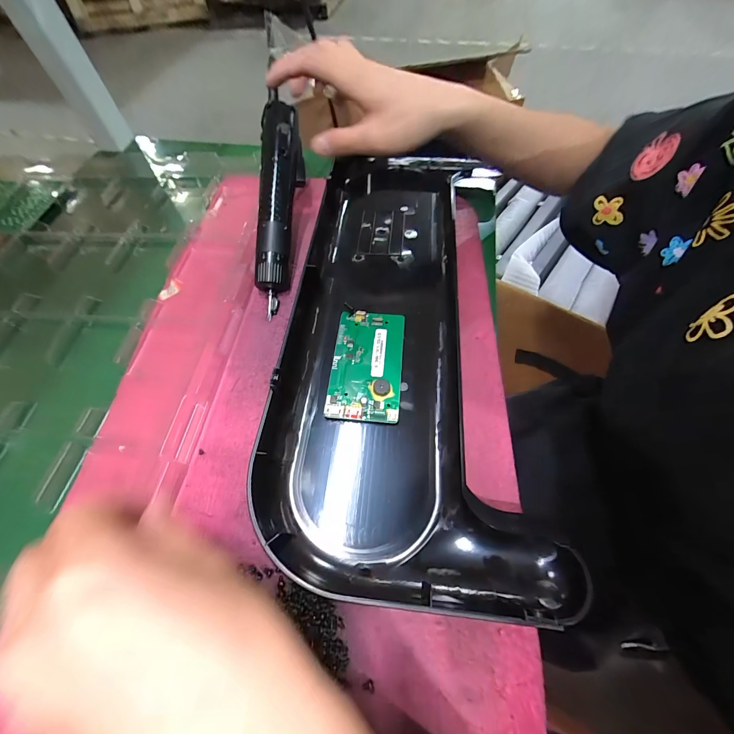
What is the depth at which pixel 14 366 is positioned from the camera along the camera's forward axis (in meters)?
0.310

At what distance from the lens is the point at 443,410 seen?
0.268 metres

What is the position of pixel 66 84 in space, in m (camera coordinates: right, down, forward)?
(-0.405, -0.380, 0.443)

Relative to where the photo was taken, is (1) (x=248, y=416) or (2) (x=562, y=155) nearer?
(1) (x=248, y=416)

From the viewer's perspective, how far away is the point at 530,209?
0.802 m

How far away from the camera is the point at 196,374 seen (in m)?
0.296

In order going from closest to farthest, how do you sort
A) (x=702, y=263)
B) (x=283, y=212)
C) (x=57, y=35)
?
(x=702, y=263)
(x=283, y=212)
(x=57, y=35)

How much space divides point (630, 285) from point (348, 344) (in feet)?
0.913

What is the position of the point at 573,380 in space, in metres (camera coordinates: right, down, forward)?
(0.273, 0.018, 0.435)

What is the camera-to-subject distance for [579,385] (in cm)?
42.1

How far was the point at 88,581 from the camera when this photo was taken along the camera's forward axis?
0.098 metres

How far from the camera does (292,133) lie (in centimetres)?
35.3

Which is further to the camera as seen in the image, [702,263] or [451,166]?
[451,166]

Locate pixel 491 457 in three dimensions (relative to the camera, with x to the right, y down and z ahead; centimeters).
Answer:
(9.6, 7.0, 25.2)

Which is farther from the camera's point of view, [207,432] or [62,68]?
[62,68]

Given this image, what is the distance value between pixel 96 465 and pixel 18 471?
6.9cm

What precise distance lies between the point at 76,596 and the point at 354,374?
0.687 ft

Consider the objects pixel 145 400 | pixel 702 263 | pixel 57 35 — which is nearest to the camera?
pixel 702 263

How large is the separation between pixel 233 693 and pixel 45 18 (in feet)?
2.205

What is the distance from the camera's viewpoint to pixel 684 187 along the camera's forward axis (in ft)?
0.850

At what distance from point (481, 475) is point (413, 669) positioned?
12.5 cm

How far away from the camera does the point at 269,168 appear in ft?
1.091

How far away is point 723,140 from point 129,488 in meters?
0.491
